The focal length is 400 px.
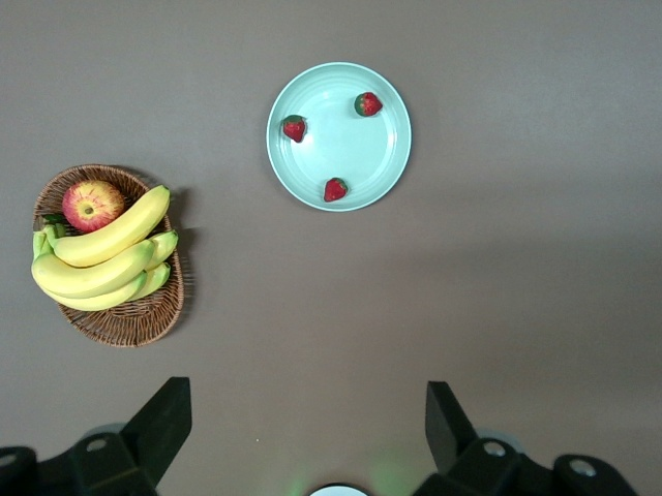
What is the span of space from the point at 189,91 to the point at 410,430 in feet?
2.082

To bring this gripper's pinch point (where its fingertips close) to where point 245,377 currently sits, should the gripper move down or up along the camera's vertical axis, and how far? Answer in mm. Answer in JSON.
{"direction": "down", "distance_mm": 145}

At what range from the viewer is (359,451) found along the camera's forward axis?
68.8 centimetres

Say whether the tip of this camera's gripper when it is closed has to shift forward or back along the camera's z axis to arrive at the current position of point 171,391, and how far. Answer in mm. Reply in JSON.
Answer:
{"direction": "back", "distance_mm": 29}

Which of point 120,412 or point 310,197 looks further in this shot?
point 120,412

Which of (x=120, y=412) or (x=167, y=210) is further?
(x=120, y=412)

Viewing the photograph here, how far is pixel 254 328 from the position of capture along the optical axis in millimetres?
640

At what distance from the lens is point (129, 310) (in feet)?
2.062

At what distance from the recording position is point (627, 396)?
65.4cm

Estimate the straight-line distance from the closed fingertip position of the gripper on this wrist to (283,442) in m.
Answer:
0.592

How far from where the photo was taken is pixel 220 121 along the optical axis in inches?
22.40

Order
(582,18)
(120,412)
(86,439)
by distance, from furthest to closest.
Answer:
(120,412) → (582,18) → (86,439)

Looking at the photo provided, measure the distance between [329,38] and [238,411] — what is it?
59.8 cm

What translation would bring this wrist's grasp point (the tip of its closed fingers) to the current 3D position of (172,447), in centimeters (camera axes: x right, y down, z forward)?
(-4.5, 0.4, -3.0)

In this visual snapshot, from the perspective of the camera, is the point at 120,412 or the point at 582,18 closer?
the point at 582,18

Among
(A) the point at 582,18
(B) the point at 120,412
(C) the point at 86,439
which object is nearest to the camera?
(C) the point at 86,439

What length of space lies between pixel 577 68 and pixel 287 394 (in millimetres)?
651

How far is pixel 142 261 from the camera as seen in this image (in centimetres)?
52.8

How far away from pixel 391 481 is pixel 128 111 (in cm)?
73.3

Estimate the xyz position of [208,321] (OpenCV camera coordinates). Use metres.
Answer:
(-0.201, 0.111, 0.640)

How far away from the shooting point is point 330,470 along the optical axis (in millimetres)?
698

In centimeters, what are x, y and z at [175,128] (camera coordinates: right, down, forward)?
(-22.8, -17.8, 57.2)

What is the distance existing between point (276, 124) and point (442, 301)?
0.360 m

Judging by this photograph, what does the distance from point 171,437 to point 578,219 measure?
630 mm

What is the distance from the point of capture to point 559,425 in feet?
2.193

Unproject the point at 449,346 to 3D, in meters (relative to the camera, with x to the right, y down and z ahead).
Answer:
(0.184, 0.151, 0.640)

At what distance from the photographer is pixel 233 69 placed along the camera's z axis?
0.553 meters
